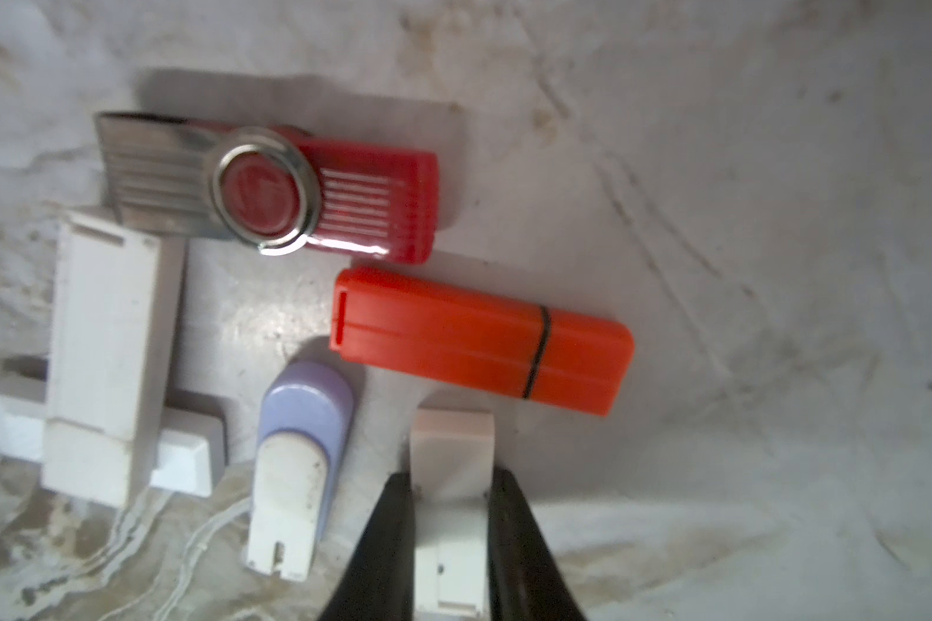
Operator: Determine the physical width of the orange capped drive at (480, 339). (in meters)
Robot: Roughly 0.017 meters
Operator: So how far is the lilac-and-white drive at (299, 456) from the orange capped drive at (480, 339)? (in meters)
Robot: Roughly 0.046 meters
Operator: Quick one: depth of the marble tabletop at (751, 222)? (in meters)
Robot: Roughly 0.069 meters
Operator: What would a ruler say the orange capped drive at (480, 339) is, lengthwise? (in meters)
Robot: Roughly 0.055 meters
Operator: Guess how far the orange capped drive at (480, 339) is from the lens. (in meters)
Robot: Roughly 0.072 meters
